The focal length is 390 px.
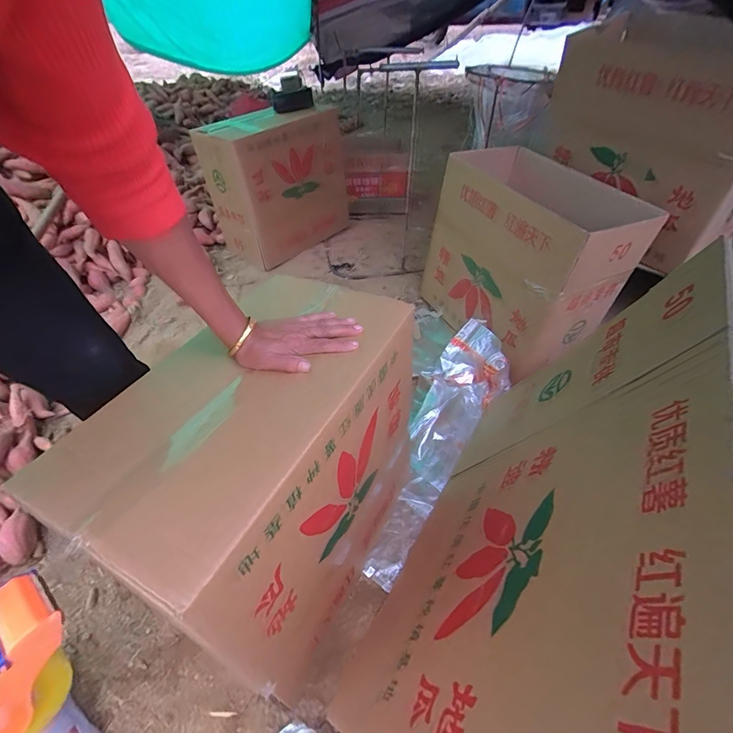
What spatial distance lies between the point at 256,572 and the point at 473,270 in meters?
0.957

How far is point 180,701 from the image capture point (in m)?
0.633

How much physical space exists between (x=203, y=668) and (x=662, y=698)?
2.254 feet

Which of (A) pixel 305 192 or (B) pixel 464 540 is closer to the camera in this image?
(B) pixel 464 540

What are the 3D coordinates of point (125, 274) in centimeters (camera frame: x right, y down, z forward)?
(-90.1, -34.4, 147.6)

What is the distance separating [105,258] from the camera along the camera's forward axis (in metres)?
1.450

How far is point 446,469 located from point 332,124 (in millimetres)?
1312

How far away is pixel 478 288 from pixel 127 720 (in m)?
1.158

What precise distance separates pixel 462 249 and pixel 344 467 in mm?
804

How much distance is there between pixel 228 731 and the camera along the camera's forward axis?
1.975 feet

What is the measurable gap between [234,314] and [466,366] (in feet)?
2.331

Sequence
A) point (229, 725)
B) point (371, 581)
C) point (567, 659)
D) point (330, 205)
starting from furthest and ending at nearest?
1. point (330, 205)
2. point (371, 581)
3. point (229, 725)
4. point (567, 659)

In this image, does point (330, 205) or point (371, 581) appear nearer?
point (371, 581)

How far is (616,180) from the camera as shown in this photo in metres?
1.064

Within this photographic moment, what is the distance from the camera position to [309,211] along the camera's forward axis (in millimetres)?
1567

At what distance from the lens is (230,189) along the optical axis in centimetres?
139.3

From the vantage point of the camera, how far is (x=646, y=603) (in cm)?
29.7

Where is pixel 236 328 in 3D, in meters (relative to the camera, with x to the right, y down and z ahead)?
(-0.170, -0.050, 0.518)

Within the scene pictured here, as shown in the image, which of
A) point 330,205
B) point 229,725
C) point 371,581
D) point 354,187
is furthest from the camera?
point 354,187

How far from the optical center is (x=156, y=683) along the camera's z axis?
0.653m

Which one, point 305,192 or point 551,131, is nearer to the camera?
point 551,131

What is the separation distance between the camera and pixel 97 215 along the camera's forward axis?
1.190 ft

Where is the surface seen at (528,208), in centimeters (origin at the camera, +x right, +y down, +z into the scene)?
(37.0, -36.1, 90.2)
